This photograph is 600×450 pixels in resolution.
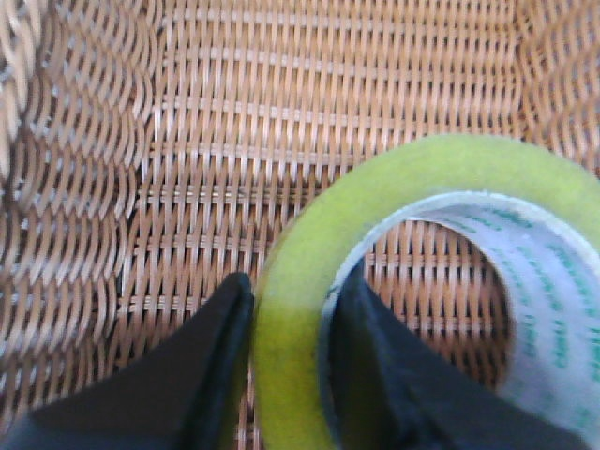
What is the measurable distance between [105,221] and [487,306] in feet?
0.509

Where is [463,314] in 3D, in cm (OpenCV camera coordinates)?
(6.6, 4.5, 18.9)

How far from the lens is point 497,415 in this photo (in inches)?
2.74

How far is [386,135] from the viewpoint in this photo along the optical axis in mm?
207

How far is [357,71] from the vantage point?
21.5cm

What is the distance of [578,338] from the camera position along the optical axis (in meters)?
0.131

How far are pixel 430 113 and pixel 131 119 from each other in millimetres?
131

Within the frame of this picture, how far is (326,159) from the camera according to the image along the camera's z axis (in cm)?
20.2

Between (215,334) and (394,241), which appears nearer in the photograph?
(215,334)

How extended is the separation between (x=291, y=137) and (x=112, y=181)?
0.076 m

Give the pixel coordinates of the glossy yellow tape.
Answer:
(300, 280)

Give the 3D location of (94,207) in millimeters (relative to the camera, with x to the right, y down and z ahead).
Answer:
(-75, 1, 169)

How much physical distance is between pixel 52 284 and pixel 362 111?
14.1 centimetres

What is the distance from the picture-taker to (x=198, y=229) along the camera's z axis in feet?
0.621

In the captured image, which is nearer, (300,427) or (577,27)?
(300,427)

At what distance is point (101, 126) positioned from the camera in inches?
6.90

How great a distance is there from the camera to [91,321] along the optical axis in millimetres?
165
